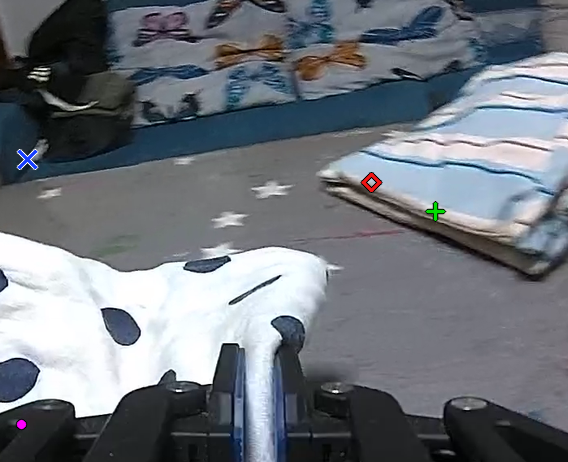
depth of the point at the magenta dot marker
About 8.1cm.
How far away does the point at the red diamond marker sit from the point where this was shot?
About 41.5cm.
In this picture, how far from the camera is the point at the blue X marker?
It's about 154.3cm away.
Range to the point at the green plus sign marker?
It's 36.6cm away.
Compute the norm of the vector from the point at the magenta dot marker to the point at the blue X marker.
Close to 162.0cm.
